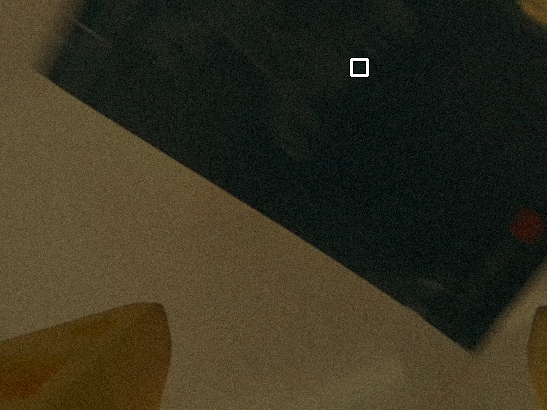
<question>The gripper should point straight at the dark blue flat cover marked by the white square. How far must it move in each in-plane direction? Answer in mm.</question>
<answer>2 mm right and 34 mm up</answer>
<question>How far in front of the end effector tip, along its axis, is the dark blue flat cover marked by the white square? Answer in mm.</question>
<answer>47 mm</answer>
